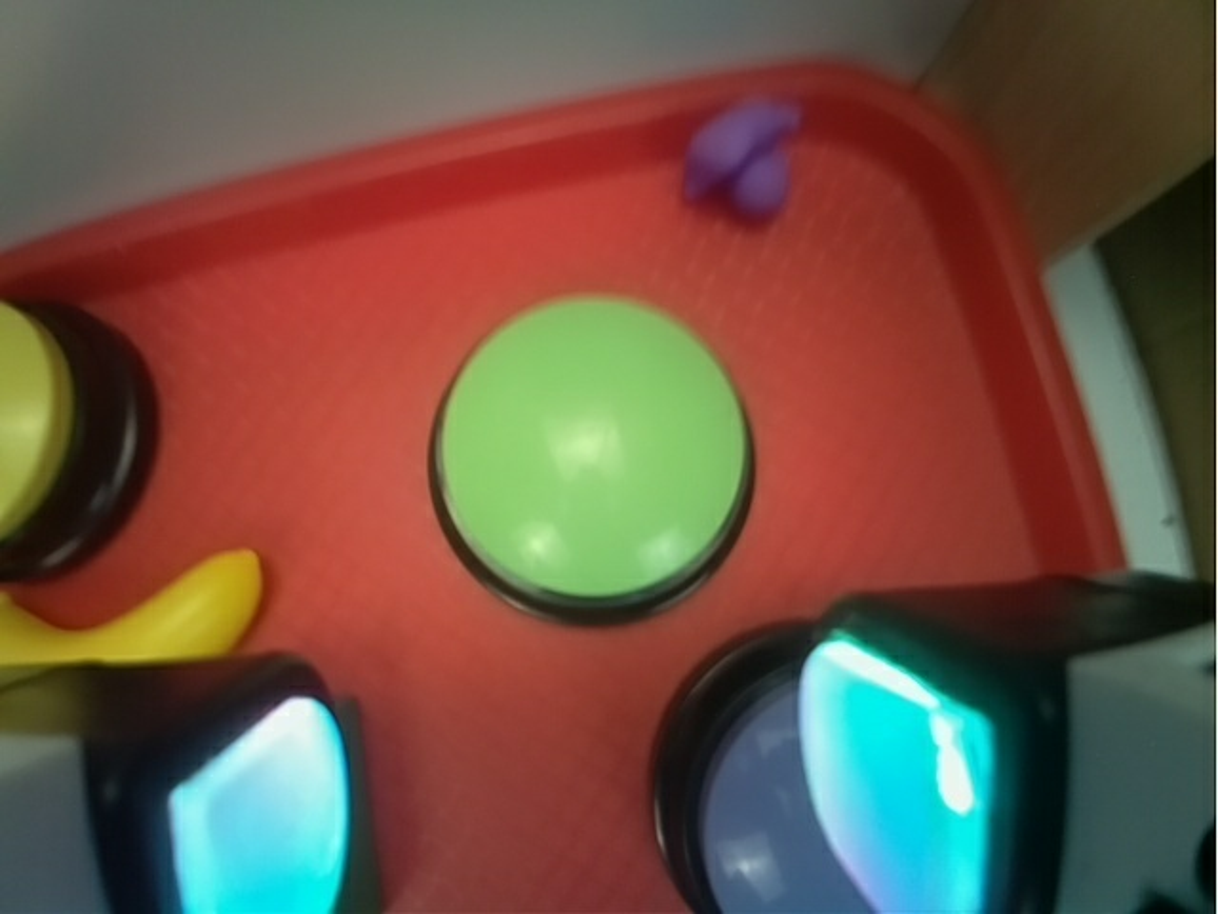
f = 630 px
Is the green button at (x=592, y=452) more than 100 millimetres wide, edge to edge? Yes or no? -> No
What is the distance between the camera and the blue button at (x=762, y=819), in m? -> Its depth is about 0.13 metres.
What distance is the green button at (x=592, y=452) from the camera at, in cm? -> That's 14 centimetres.
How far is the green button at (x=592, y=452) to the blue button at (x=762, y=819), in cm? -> Estimated: 9 centimetres.
